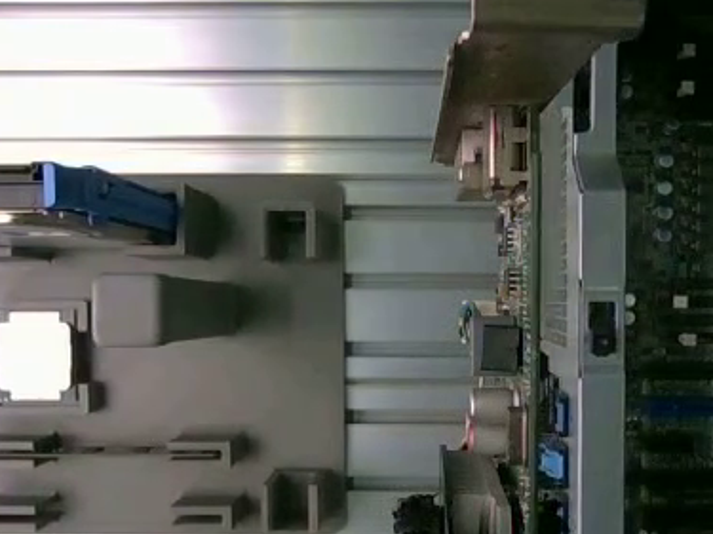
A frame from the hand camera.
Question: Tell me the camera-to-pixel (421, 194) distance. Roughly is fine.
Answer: 438 mm

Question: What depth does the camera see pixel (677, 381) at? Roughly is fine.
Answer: 397 mm

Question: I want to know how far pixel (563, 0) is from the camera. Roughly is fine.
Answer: 105 mm

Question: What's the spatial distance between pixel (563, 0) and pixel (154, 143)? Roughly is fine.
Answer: 385 mm

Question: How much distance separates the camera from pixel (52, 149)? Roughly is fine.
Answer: 468 mm

